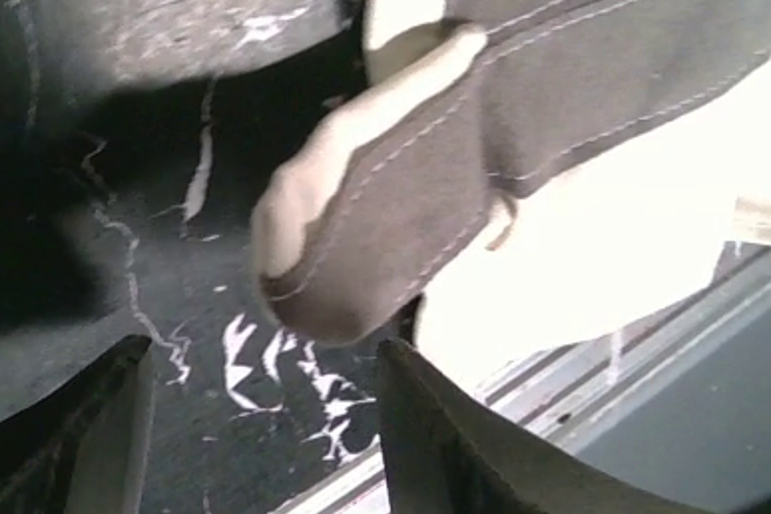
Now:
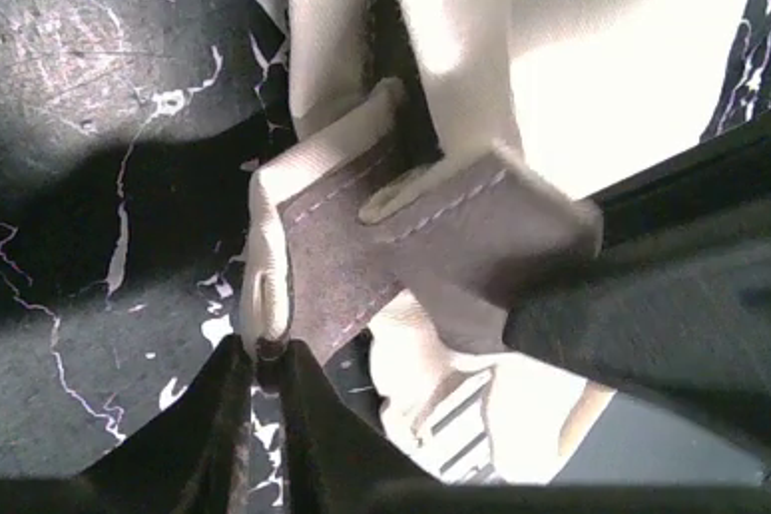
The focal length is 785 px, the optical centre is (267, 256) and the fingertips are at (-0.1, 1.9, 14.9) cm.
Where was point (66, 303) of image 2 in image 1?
[145, 225]
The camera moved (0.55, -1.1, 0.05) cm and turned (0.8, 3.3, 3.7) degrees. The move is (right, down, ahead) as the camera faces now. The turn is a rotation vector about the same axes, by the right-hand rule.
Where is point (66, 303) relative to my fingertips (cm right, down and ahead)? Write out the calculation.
In image 1: (145, 225)
Lens distortion: small
With the camera's turn undone = (145, 225) rotated by (-0.8, -3.3, -3.7) degrees = (97, 245)
Parallax in y = 245 - 303 = -58 px
Pixels from centre = 245 - 256 = -11 px
Depth = (focal length * move down - pixels from centre * move ahead) / parallax = (785 * (-1.1) - (-11) * 0.05) / (-58) = (-863.5 - (-0.55)) / (-58) = -862.95 / (-58) = 14.9 cm
Right of the camera = (x - centre x) * depth / focal length = (66 - 267) * 14.9 / 785 = -3.8 cm
Down from the camera = (y - centre y) * depth / focal length = (303 - 256) * 14.9 / 785 = 0.9 cm
Offset = (right, down, depth) - fingertips = (-3.8, 0.9, 14.9) - (-0.1, 1.9, 14.9) = (-3.7, -1.0, 0.0) cm
Is that point where the fingertips would close? maybe
